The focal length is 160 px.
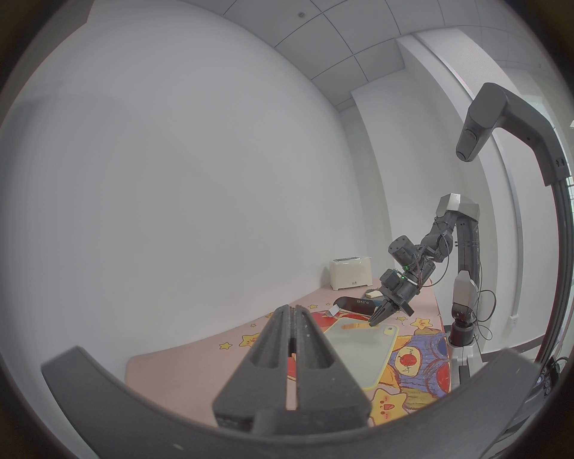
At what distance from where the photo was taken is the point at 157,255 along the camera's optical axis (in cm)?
34.8

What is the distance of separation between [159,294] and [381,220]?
76.71 inches

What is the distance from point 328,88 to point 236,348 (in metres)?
2.62

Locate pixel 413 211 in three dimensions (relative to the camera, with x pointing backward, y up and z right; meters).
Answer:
(-1.329, 0.190, 1.275)

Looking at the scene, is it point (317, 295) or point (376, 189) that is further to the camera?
point (376, 189)

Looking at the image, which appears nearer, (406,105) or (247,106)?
(247,106)

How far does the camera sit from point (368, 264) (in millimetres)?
795

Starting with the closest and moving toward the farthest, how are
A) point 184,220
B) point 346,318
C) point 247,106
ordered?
point 184,220 < point 346,318 < point 247,106

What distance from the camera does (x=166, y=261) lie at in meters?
0.36

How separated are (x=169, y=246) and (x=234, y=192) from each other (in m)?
0.30

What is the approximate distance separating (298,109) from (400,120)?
1.31 meters

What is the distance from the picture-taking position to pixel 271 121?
2.563 feet

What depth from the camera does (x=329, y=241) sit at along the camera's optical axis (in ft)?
3.43

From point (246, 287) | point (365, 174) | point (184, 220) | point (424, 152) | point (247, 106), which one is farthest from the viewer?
point (365, 174)

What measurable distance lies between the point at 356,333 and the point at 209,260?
1.622 ft

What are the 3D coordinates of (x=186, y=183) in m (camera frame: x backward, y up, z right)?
(-0.432, 0.150, -0.327)

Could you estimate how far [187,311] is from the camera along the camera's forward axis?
1.240ft

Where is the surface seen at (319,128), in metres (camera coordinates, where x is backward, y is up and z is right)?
(-1.256, 0.928, 0.276)

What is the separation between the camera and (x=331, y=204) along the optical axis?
45.17 inches

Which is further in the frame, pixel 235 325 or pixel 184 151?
pixel 235 325

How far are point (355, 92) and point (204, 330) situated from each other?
2829mm

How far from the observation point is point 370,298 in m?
0.60

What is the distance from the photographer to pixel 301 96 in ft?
3.71
